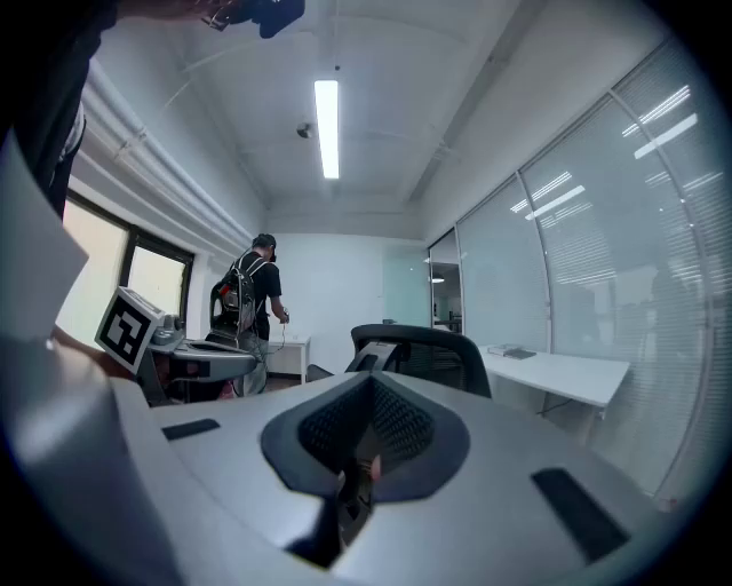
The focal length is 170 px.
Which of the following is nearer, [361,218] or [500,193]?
[500,193]

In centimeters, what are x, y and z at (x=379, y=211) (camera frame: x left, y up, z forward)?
(-19.6, 140.0, 287.5)

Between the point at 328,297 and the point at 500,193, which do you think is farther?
the point at 328,297

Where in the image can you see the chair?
(429, 348)

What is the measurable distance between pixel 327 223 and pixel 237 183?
152.9 centimetres

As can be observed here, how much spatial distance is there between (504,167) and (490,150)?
12.06 inches

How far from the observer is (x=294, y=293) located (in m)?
2.573

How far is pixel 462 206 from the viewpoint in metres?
1.816

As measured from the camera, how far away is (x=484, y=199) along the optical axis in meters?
1.455

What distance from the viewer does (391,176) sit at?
2.397 m

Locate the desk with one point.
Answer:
(559, 372)

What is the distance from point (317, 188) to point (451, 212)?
211.4 cm

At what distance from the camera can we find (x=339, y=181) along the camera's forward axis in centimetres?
247.7

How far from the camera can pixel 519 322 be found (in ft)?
3.764

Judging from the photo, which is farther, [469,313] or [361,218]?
[361,218]

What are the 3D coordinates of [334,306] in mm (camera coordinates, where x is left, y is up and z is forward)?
(517, -242, 2624)

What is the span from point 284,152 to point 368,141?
3.790ft

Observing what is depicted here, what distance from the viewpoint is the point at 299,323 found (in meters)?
2.525

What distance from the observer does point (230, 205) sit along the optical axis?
1.849 meters
